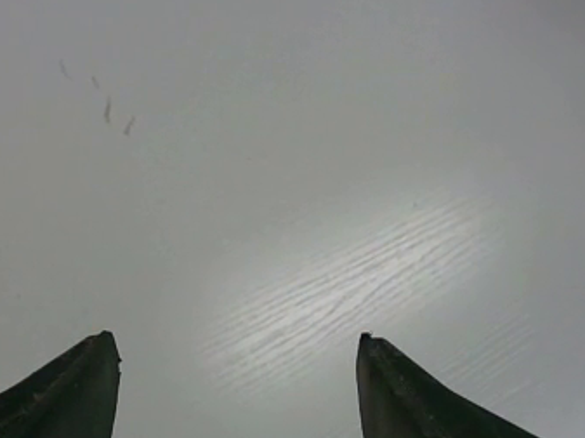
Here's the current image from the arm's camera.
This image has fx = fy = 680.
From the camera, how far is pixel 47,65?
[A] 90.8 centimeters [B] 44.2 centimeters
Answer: [B]
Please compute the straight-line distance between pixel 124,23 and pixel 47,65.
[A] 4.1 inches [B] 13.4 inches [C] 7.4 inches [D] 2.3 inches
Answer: [D]
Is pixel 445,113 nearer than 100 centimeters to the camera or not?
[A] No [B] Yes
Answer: [B]
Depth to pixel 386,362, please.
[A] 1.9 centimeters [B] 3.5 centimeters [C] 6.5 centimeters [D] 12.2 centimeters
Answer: [D]
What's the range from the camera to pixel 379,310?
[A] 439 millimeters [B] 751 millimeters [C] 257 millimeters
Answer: [A]
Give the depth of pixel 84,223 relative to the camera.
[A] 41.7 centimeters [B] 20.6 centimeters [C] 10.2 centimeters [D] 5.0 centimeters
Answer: [A]
